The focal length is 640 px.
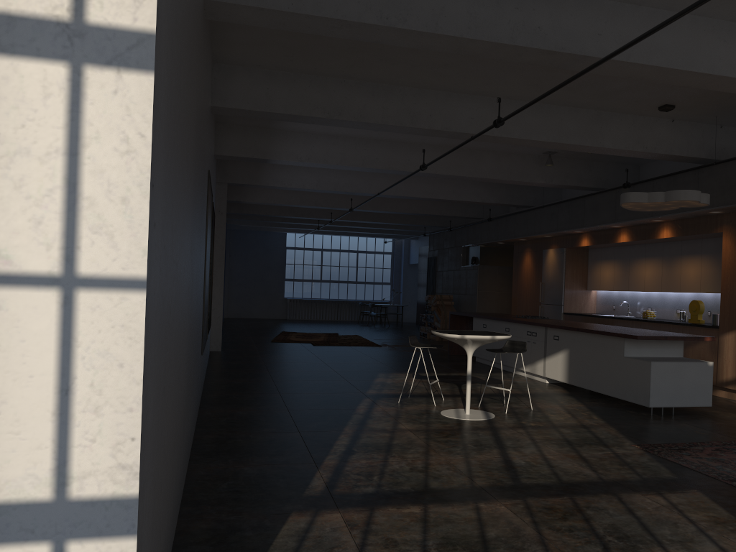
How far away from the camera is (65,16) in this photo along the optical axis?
1.76 meters

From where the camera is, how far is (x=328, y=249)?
26.9m

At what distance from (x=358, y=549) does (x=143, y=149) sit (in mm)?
2494

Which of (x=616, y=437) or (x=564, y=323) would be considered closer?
(x=616, y=437)

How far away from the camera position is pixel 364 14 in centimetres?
492

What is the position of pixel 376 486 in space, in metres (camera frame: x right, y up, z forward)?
(-0.13, -1.41, 4.55)

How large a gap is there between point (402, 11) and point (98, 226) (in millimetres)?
3888

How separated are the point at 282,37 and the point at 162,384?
508cm

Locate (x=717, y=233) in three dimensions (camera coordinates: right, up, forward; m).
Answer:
(4.91, 0.85, 9.70)

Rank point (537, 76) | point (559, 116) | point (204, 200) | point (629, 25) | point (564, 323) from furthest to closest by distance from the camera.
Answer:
point (564, 323) > point (559, 116) > point (537, 76) > point (204, 200) > point (629, 25)

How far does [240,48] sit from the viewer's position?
691 centimetres

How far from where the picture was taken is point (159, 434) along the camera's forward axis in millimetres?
2425

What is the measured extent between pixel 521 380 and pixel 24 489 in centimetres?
922

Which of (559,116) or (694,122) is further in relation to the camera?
(694,122)

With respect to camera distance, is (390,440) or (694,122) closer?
(390,440)

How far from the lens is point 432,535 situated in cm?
369

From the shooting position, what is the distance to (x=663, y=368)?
7.69 meters

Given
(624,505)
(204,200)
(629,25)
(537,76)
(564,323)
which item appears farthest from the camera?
(564,323)

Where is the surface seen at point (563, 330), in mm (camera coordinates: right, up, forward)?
(2550, -621, 9617)

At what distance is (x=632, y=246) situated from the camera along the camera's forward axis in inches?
487

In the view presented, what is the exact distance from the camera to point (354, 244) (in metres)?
27.2

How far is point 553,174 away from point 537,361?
143 inches

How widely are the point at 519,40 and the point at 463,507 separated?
3.70 meters
